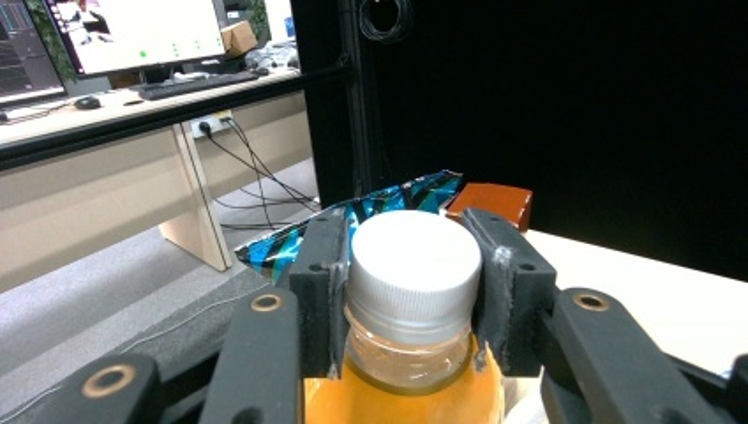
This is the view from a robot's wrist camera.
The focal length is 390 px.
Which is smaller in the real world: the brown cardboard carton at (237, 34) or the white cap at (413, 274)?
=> the white cap
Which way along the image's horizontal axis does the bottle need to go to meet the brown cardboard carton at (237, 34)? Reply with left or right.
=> left
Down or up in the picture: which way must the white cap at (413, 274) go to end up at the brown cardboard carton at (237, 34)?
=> up
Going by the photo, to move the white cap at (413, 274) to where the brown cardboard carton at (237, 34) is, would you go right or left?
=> left
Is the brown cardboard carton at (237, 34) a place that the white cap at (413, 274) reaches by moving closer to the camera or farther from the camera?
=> farther
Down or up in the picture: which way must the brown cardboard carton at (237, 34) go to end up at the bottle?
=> down
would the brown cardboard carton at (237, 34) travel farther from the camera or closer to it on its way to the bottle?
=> closer
